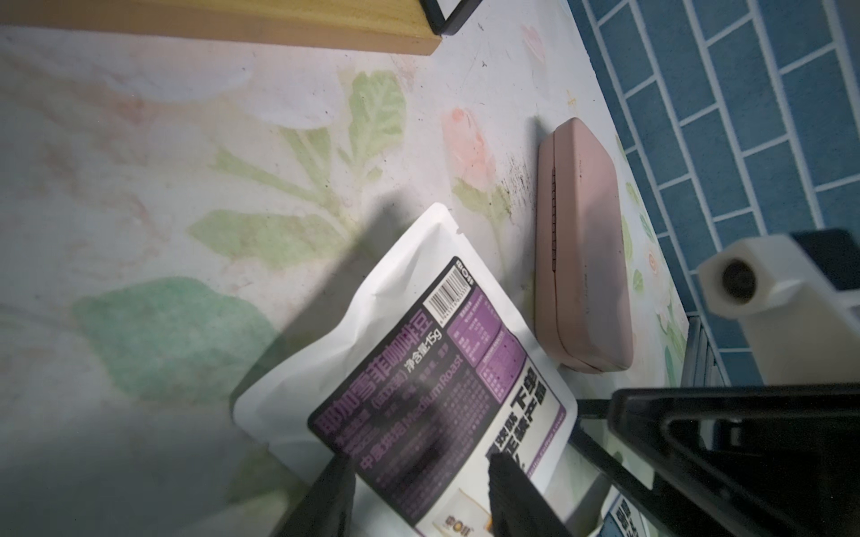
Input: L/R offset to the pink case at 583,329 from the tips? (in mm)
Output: Right 86 mm.
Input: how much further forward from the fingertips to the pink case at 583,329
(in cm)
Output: 7.0 cm.
